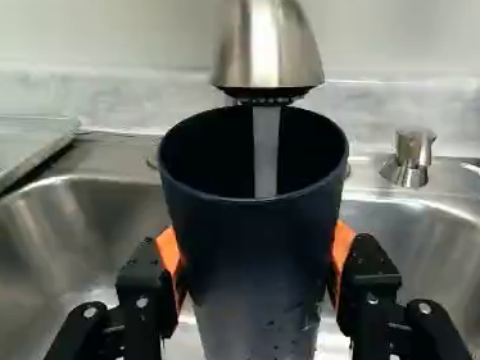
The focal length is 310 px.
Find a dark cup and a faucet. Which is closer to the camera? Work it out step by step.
Dark cup: at (256, 253), depth ≈ 10.3 cm
Faucet: at (406, 165), depth ≈ 35.3 cm
Depths: 10.3 < 35.3
Answer: dark cup
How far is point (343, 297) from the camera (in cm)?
13.2
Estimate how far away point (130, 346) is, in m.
0.107
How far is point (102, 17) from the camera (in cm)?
42.6
